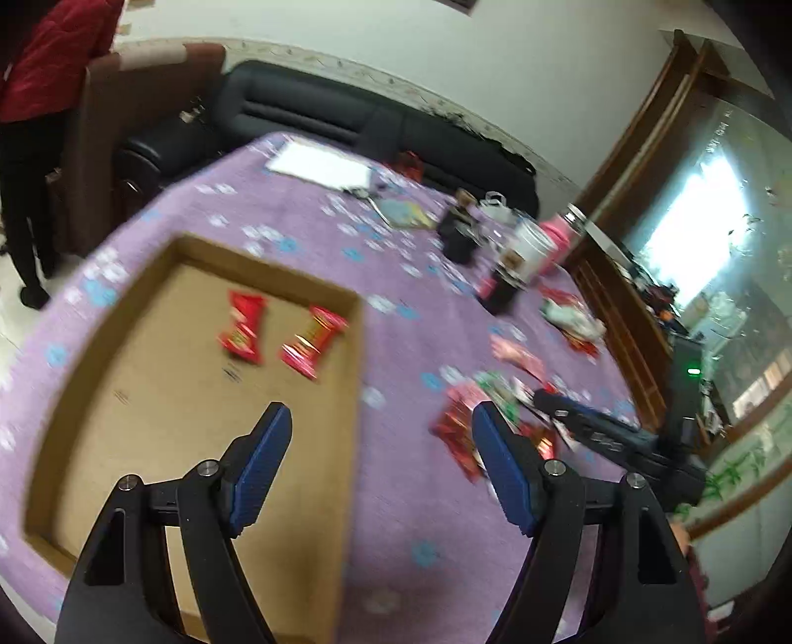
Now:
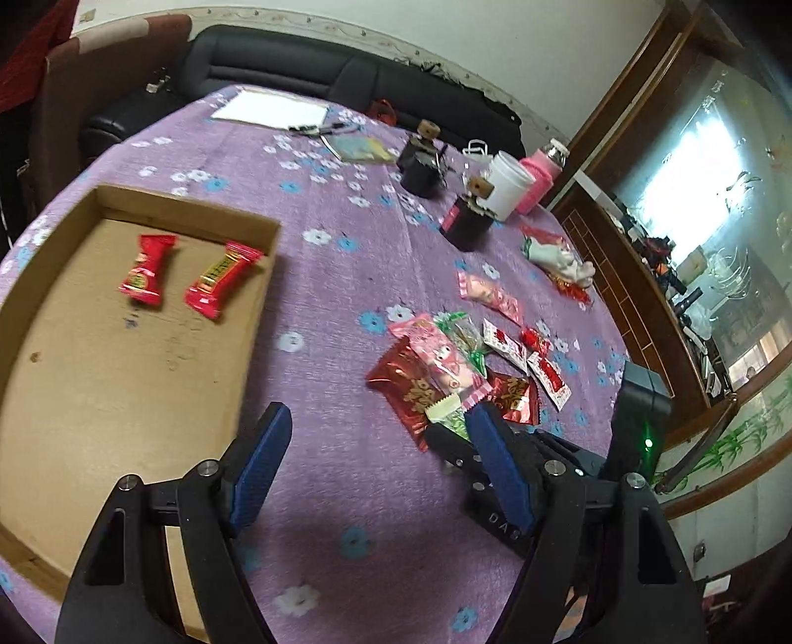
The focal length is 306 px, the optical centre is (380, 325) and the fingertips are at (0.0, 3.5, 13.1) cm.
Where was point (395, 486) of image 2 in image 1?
[454, 511]
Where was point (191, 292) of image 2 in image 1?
[287, 352]
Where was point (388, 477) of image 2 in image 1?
[449, 504]
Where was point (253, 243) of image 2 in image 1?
[335, 310]
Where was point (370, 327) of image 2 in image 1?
[430, 385]
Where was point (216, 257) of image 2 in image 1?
[303, 320]
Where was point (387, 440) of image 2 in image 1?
[447, 475]
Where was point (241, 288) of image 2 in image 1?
[328, 350]
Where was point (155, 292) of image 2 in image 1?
[252, 349]
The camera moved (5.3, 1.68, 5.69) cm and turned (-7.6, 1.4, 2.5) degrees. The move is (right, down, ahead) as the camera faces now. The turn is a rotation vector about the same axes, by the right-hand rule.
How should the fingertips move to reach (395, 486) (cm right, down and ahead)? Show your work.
Same point in image 1: (454, 511)
Lens distortion: too large to triangulate
Depth by eye: about 18.5 cm
Right of the camera: about 1.0 cm
Down from the camera: about 10.8 cm
Offset = (right, down, depth) - fingertips = (1.0, 10.8, 18.5) - (0.0, 3.5, 13.1) = (1.0, 7.3, 5.4) cm
Between the fingers? no
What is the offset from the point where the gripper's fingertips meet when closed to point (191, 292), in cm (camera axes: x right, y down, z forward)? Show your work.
Same point in image 1: (287, 352)
Lens distortion: too large to triangulate
Depth by eye: about 18.8 cm
Right of the camera: about -13.6 cm
Down from the camera: about -2.4 cm
Offset = (right, down, depth) - fingertips = (-13.6, -2.4, 18.8) - (0.0, 3.5, 13.1) = (-13.6, -5.9, 5.7) cm
Between the fingers? no
